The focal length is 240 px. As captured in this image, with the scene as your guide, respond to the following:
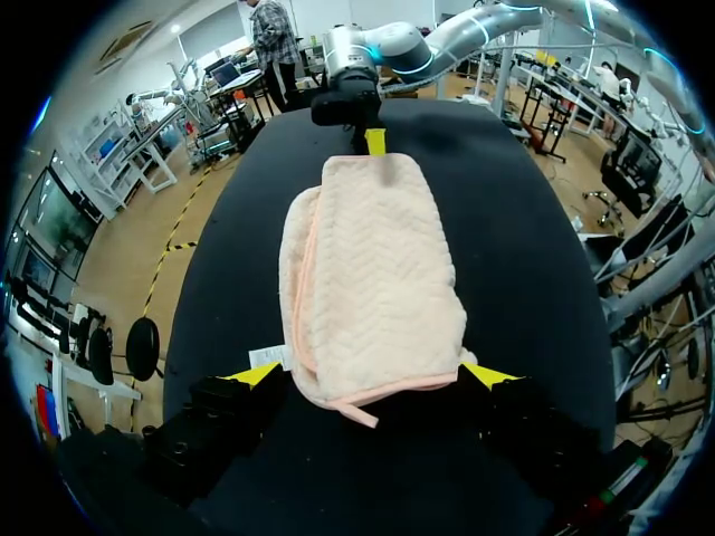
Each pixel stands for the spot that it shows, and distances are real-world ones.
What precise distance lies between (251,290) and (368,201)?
19.3cm

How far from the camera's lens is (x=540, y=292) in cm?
25.2

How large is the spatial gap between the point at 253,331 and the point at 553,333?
1.236 ft

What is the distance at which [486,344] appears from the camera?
0.232 meters

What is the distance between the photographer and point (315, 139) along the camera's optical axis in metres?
0.453

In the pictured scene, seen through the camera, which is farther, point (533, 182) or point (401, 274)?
point (533, 182)

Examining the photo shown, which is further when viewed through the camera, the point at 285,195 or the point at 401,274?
the point at 285,195

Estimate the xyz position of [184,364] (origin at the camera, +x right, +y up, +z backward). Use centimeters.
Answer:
(-25.3, -12.3, -24.1)

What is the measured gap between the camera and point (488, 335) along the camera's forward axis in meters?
0.237

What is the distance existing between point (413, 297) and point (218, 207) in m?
0.398

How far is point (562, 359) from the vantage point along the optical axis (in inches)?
8.19

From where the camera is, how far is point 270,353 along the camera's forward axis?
23.1cm

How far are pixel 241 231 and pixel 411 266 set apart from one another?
271mm

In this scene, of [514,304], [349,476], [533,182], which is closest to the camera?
[349,476]

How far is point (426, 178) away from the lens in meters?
0.360

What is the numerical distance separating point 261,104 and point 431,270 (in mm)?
3199

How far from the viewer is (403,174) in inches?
12.24

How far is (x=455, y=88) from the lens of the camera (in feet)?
8.077

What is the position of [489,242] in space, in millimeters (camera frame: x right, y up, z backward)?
(169, 46, -293)

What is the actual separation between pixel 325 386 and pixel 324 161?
0.383m

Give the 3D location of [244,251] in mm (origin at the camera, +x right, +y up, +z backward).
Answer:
(-182, 36, -318)

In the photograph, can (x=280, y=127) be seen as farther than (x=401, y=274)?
Yes

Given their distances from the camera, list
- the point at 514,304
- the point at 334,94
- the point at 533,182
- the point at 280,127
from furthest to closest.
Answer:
1. the point at 280,127
2. the point at 533,182
3. the point at 334,94
4. the point at 514,304
